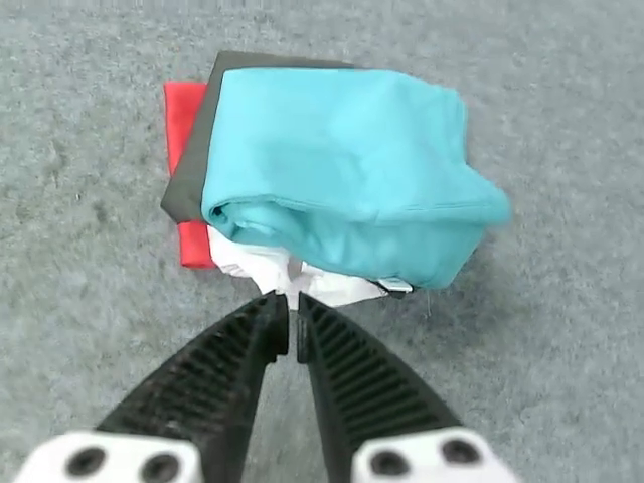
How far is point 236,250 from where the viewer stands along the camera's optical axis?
0.259 m

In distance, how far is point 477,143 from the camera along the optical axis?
0.393 meters

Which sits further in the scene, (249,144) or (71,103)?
(71,103)

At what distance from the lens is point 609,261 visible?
1.252 ft

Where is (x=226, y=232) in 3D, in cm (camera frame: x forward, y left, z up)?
(23.2, 4.5, 0.2)

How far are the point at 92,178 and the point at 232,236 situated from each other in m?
0.138

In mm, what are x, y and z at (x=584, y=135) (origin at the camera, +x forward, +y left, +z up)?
(420, -245, 92)

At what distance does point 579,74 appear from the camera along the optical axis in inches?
17.31

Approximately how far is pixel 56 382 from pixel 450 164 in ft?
0.862

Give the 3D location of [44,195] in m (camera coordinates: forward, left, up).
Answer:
(0.302, 0.179, 0.027)

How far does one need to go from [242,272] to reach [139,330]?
7.4 centimetres

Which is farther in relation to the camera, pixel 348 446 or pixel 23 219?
pixel 23 219

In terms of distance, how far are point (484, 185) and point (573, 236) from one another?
0.177 metres

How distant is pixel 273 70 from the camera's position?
29.2 centimetres

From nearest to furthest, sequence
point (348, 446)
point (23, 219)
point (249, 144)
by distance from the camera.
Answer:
point (348, 446), point (249, 144), point (23, 219)

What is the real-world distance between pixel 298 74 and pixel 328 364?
0.231 meters

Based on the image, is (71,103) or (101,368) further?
(71,103)

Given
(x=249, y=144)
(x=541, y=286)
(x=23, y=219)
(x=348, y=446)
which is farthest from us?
(x=541, y=286)

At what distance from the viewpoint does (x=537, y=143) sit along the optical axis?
407mm

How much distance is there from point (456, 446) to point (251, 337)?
0.052m

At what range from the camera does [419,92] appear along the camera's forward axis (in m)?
0.294

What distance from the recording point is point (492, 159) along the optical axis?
392mm

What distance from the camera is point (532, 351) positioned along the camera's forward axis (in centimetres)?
34.1
